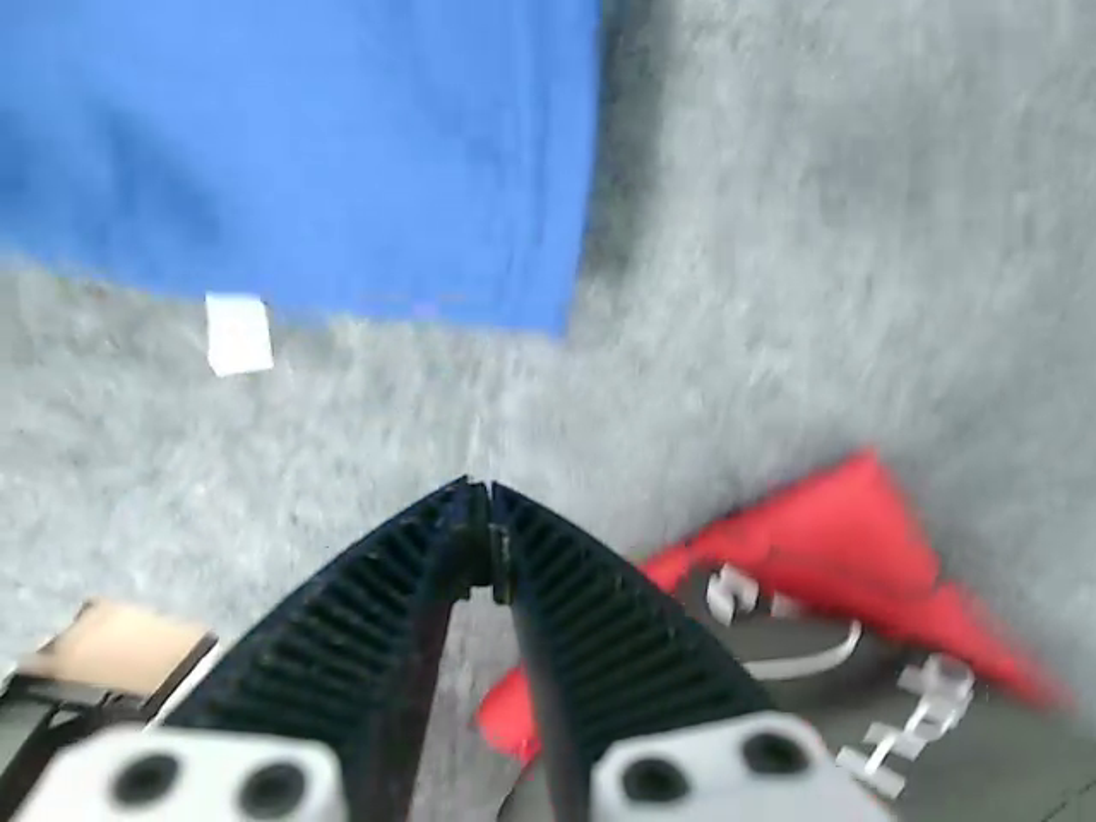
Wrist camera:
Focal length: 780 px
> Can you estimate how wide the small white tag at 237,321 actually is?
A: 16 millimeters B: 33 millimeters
A
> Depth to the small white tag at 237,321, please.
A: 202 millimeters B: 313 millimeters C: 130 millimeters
A
